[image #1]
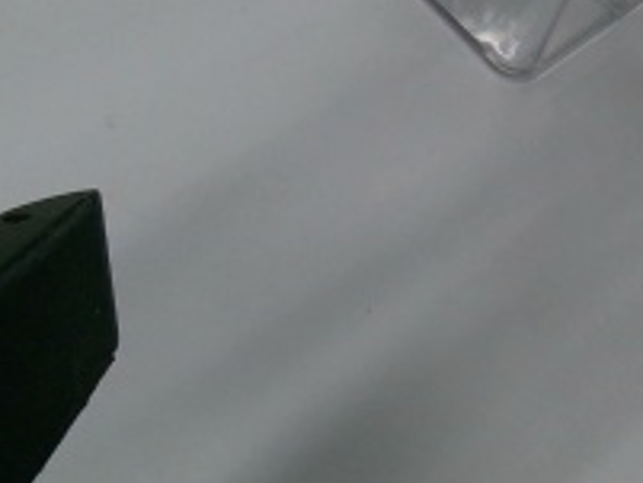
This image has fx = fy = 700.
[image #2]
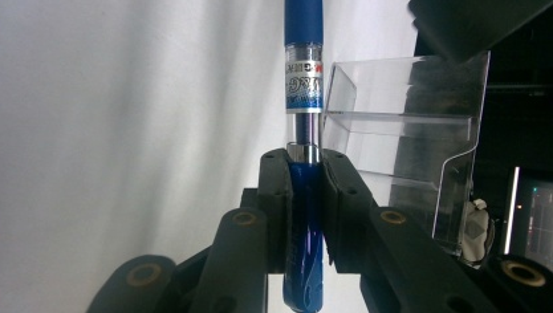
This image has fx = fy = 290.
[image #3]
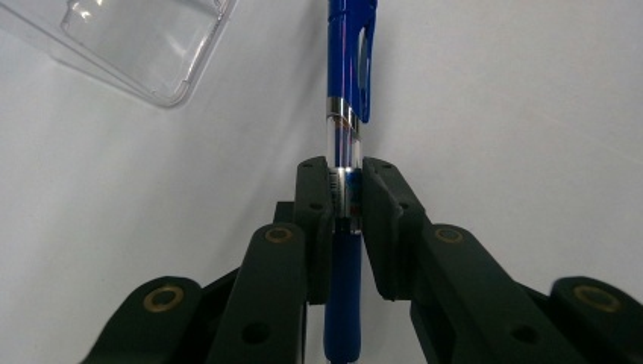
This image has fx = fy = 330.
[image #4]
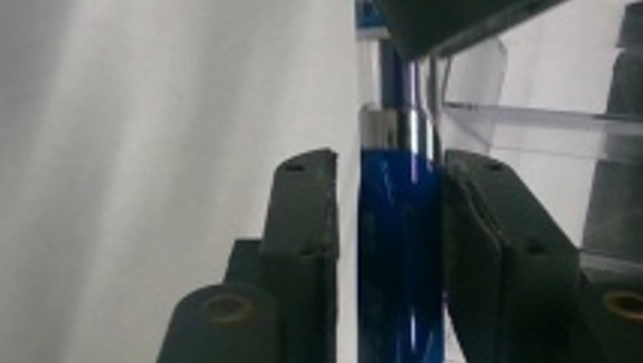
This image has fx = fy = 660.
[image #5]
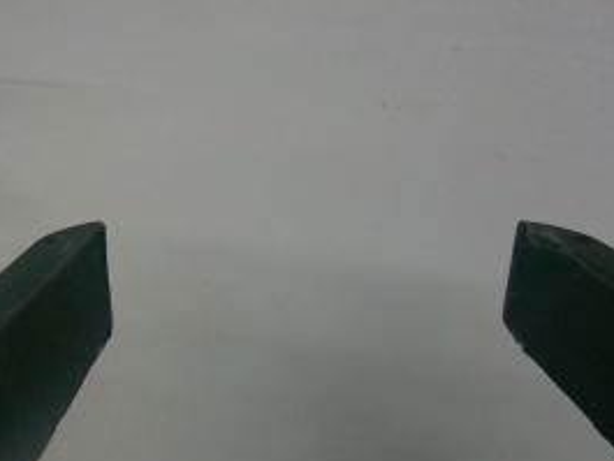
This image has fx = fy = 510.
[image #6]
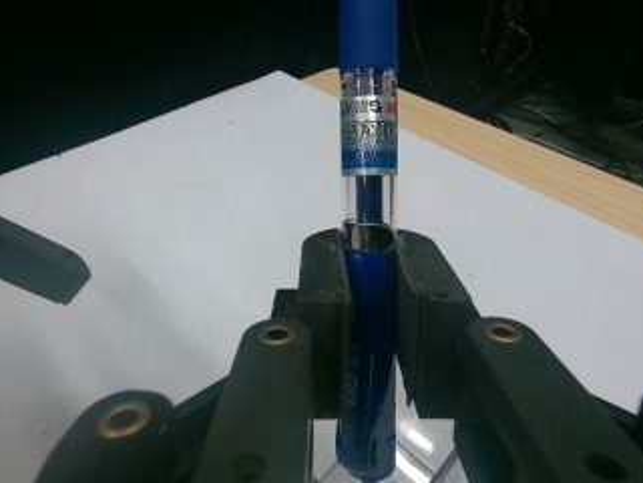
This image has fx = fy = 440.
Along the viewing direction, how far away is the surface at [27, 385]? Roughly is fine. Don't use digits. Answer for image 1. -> Eight centimetres.
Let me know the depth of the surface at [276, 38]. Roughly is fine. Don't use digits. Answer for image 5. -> Twenty-five centimetres.
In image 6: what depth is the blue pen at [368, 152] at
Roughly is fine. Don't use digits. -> Nine centimetres.
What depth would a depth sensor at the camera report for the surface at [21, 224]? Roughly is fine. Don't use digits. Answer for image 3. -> Thirteen centimetres.
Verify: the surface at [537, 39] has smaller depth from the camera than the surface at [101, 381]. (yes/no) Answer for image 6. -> No.
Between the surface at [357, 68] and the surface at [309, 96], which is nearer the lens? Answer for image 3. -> The surface at [357, 68].
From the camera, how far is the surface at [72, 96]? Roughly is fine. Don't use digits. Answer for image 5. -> Twenty-four centimetres.
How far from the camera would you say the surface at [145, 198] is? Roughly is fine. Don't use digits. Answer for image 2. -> Eleven centimetres.
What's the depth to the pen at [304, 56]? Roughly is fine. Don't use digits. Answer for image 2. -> Eight centimetres.
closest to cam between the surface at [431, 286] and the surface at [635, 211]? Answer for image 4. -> The surface at [431, 286].
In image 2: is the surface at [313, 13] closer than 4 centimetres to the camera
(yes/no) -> No.
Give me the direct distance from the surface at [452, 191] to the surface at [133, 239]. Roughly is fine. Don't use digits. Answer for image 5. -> Twelve centimetres.
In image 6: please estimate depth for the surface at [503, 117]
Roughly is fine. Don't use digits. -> One hundred fifty-nine centimetres.
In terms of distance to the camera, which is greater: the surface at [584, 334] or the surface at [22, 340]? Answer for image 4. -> The surface at [22, 340].
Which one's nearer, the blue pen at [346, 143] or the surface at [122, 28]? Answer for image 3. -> The blue pen at [346, 143].
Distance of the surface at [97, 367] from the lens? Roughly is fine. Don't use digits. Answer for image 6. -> Twenty-three centimetres.
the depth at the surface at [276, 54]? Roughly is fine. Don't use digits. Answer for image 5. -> Twenty-four centimetres.
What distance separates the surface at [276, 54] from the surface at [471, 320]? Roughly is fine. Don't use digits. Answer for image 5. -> Sixteen centimetres.
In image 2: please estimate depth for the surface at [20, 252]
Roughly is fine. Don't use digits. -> Eight centimetres.
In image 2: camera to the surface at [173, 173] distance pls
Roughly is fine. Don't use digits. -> Twelve centimetres.
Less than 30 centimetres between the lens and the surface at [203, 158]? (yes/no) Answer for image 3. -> Yes.
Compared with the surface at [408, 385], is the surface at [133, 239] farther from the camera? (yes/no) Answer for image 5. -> Yes.
